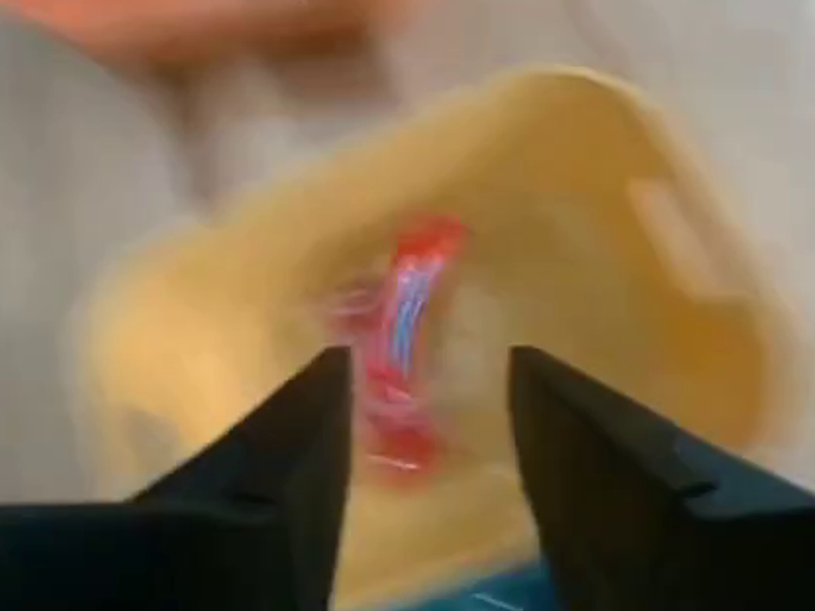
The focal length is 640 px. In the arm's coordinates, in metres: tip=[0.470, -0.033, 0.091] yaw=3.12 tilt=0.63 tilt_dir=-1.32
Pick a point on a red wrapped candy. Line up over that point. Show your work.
Red wrapped candy: at (404, 333)
Going straight down, the gripper lands at: (467, 393)
Gap right in the image ~ -0.018 m
Gap up in the image ~ 0.018 m
Image right, in the arm's axes = (cos(yaw), sin(yaw)) = (cos(3.12), sin(3.12)) = (-1.000, 0.022)
Image up, in the arm's axes = (-sin(yaw), cos(yaw)) = (-0.022, -1.000)
Move = gap right * image right + gap up * image up = -0.018 * (-1.000, 0.022) + 0.018 * (-0.022, -1.000) = (0.018, -0.018) m
Target = tip + move = (0.470, -0.033) + (0.018, -0.018) = (0.488, -0.051) m
Distance to move = sqrt(0.018**2 + (-0.018)**2) = 0.025 m
Already lined up (within 0.02 m)? 0.025 >= 0.02, so no
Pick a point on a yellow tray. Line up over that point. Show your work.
Yellow tray: at (622, 128)
Going straight down, the gripper lands at: (467, 393)
Gap right in the image ~ 0.042 m
Gap up in the image ~ 0.062 m
Image right, in the arm's axes = (cos(yaw), sin(yaw)) = (cos(3.12), sin(3.12)) = (-1.000, 0.022)
Image up, in the arm's axes = (-sin(yaw), cos(yaw)) = (-0.022, -1.000)
Move = gap right * image right + gap up * image up = 0.042 * (-1.000, 0.022) + 0.062 * (-0.022, -1.000) = (-0.043, -0.061) m
Target = tip + move = (0.470, -0.033) + (-0.043, -0.061) = (0.427, -0.094) m
Distance to move = sqrt((-0.043)**2 + (-0.061)**2) = 0.075 m
Already lined up (within 0.02 m)? 0.075 >= 0.02, so no
